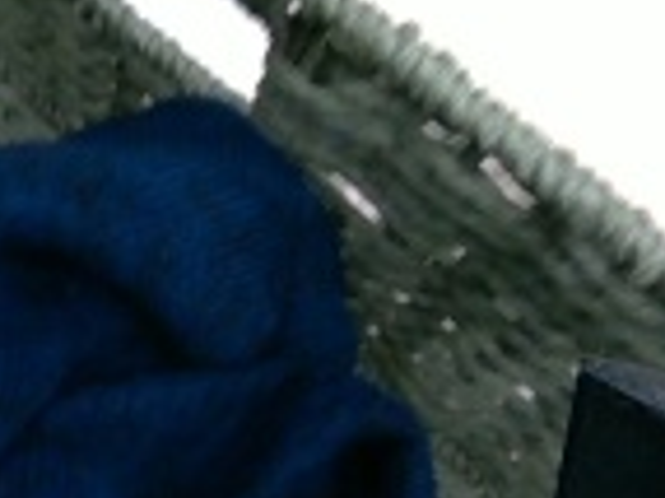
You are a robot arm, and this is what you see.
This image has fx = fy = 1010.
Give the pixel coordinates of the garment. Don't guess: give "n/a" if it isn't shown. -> (x=118, y=467)
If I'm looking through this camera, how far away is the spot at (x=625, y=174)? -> Approximately 288 mm
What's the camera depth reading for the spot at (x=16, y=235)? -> Approximately 141 mm
